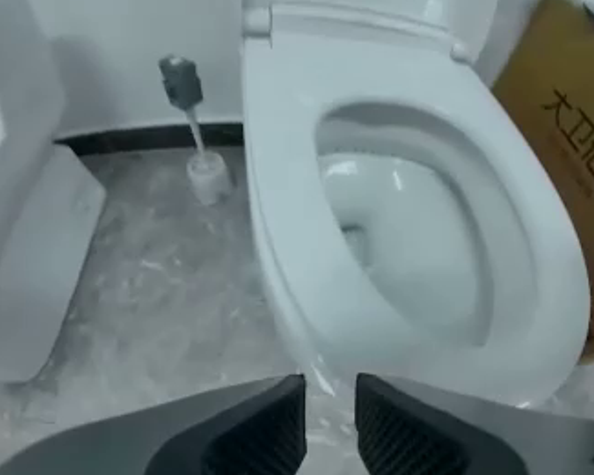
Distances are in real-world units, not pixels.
Please estimate how far the point at (443, 2) lies from the point at (373, 35).
14.4 centimetres.
Please estimate how far the point at (569, 196) lies from the point at (399, 55).
52.2 centimetres.
Please estimate how far the point at (298, 344) lies from the point at (353, 474).
50.7 centimetres.
How far does the camera sit from the point at (298, 344)?
17.1 centimetres.
Estimate how far from the lens the point at (355, 463) is.
45.5 centimetres.
How far from the camera would you say the point at (443, 2) is?
33.0 centimetres.
Work out whether the point at (353, 474) or the point at (399, 55) is the more distant one.
The point at (353, 474).
